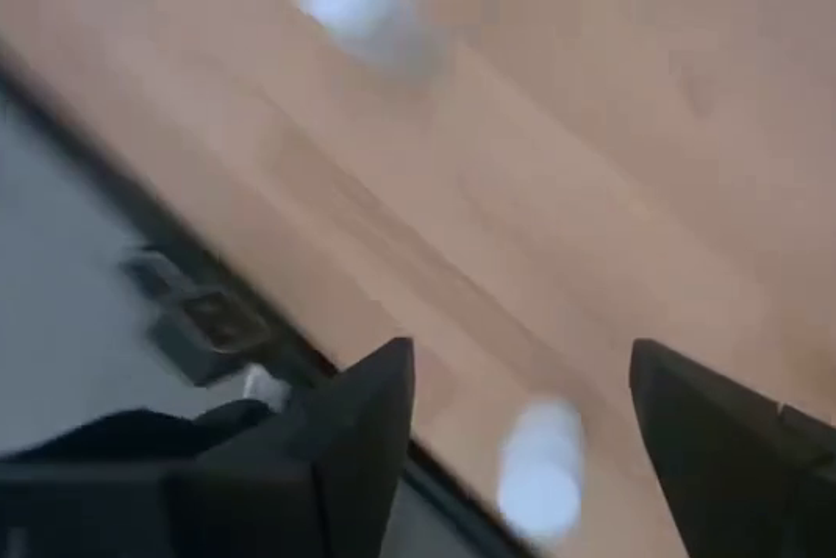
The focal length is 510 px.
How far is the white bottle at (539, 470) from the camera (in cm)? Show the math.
Actual size ~ 3.5 cm
Endpoints: (501, 467), (584, 475)
Size in the image = sqrt((584 - 501)**2 + (475 - 467)**2) = 83 px
Distance = focal length * actual size / size in the image = 510 * 3.5 / 83 = 21.5 cm
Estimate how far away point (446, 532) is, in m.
0.30
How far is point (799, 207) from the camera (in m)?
0.24
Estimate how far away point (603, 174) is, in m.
0.26
